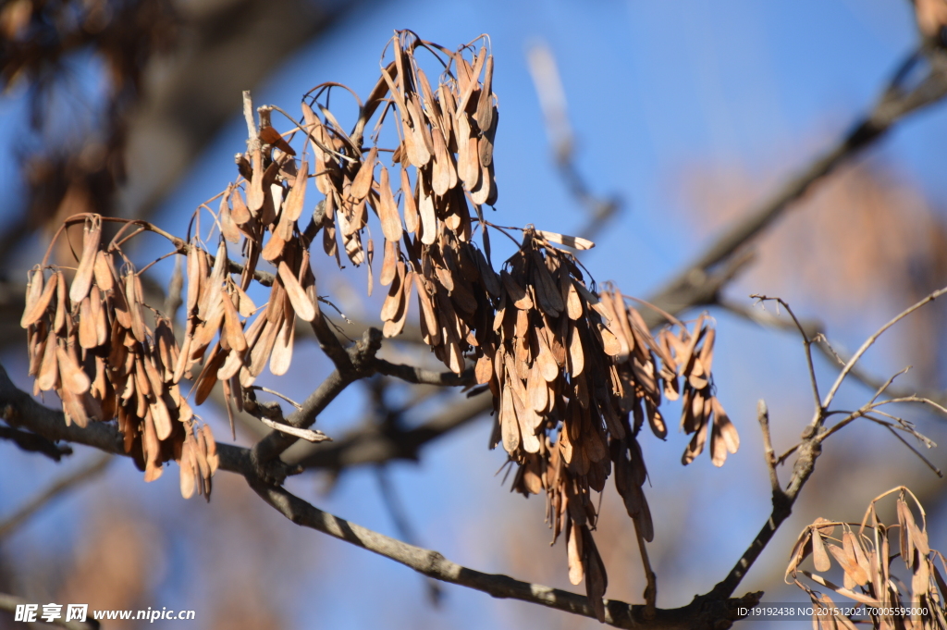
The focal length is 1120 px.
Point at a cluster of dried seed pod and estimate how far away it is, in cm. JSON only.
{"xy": [432, 253], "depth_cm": 40.6}
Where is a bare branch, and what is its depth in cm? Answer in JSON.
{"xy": [323, 394], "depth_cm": 44.0}
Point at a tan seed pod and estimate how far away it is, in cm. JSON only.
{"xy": [86, 260], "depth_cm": 41.4}
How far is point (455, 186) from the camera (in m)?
0.39
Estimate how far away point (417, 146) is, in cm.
38.6
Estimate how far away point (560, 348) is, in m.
0.41
